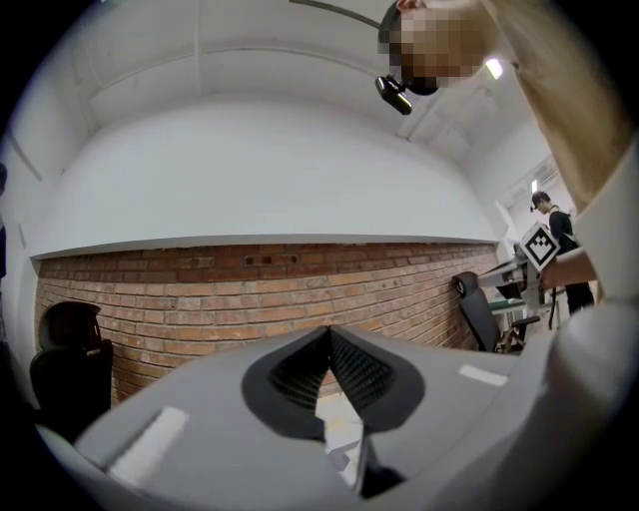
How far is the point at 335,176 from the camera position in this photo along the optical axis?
74.9 centimetres

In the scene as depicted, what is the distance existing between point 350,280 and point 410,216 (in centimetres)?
54.6

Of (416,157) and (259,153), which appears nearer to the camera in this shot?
(259,153)

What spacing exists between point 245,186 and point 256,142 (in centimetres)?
36.9

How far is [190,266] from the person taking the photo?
0.53 metres

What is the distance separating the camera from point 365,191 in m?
0.77

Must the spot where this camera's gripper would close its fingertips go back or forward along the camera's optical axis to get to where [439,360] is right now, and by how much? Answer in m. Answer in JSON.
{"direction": "back", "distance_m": 0.062}

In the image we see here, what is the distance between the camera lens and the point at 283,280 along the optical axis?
622 mm

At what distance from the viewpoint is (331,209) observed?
2.143 ft

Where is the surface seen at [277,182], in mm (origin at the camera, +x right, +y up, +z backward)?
(-197, 325, -630)

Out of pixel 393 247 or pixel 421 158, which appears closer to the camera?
pixel 393 247

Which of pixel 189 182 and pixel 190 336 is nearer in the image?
pixel 190 336

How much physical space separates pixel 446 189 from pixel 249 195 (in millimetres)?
1779

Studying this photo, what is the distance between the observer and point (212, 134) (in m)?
0.65

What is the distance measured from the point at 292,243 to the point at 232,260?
27.4 cm

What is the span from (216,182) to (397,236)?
35.87 inches

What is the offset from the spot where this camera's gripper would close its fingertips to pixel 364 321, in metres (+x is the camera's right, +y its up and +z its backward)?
(0.199, -0.266, -0.536)

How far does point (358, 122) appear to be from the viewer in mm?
1181

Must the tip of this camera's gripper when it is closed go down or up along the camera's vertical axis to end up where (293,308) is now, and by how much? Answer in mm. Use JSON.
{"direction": "down", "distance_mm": 176}

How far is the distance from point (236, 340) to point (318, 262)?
18.81 inches

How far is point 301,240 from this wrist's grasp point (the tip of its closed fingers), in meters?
0.53

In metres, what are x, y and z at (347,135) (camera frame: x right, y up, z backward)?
(0.218, 0.935, -0.992)

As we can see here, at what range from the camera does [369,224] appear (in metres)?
0.68

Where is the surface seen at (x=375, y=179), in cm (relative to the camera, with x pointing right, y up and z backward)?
(34.5, 46.3, -84.4)

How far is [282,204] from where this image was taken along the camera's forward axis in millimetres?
594

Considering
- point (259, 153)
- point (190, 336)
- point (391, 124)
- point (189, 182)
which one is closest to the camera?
point (190, 336)

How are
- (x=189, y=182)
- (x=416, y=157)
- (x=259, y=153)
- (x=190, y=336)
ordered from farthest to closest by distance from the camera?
(x=416, y=157), (x=259, y=153), (x=189, y=182), (x=190, y=336)
